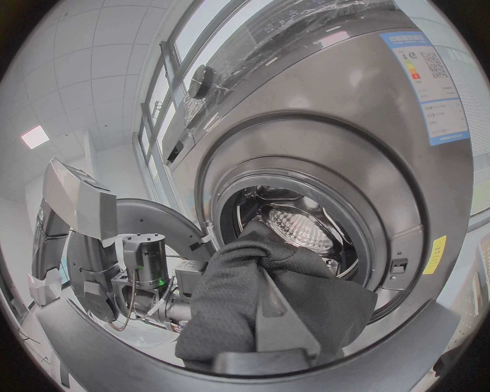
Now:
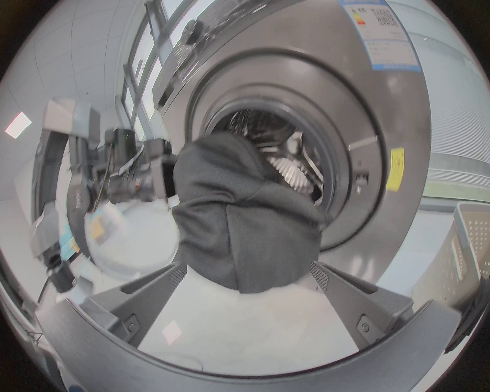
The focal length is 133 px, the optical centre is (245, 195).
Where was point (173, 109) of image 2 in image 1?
[183, 169]
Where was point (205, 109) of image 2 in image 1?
[217, 177]
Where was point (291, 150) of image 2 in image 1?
[308, 205]
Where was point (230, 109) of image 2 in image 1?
[247, 183]
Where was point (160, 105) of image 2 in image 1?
[169, 160]
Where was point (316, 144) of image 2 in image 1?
[354, 235]
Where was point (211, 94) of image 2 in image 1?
[224, 161]
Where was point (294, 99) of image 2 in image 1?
[330, 182]
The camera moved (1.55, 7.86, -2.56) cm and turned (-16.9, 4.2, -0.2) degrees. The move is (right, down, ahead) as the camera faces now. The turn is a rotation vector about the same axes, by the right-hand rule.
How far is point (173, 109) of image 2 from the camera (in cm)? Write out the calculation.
Same point in image 1: (183, 169)
Lens distortion: too large to triangulate
Depth ~ 29.1 cm
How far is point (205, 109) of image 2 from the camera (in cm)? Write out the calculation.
Same point in image 1: (217, 177)
Lens distortion: too large to triangulate
Depth ~ 24.5 cm
